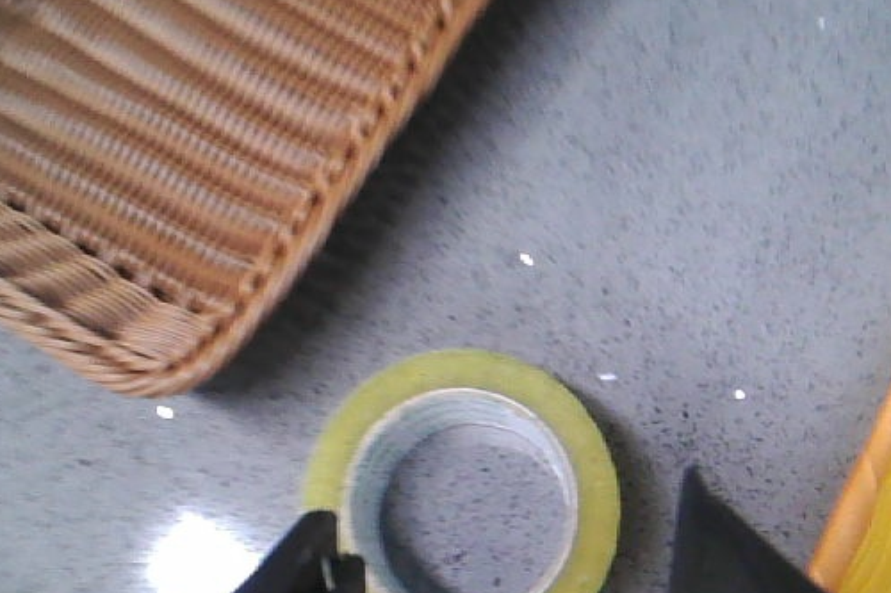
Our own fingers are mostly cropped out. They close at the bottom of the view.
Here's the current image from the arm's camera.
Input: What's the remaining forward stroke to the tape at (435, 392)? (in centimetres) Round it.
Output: 19
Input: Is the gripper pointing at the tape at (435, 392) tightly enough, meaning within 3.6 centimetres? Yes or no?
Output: No
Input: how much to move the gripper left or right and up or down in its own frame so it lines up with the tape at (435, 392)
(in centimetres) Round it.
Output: left by 3 and down by 6
